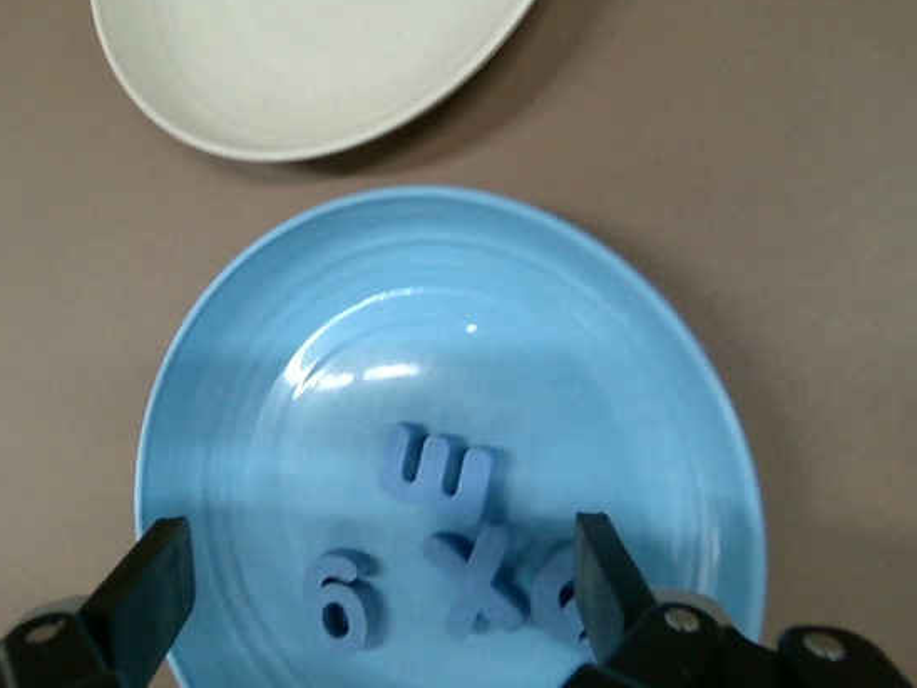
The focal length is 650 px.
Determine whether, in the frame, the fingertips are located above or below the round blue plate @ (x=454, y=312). Below
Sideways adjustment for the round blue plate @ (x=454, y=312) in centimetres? 2.0 cm to the right
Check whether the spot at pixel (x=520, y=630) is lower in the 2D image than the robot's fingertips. Yes
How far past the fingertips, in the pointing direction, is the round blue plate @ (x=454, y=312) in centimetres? Roughly 5.6 cm
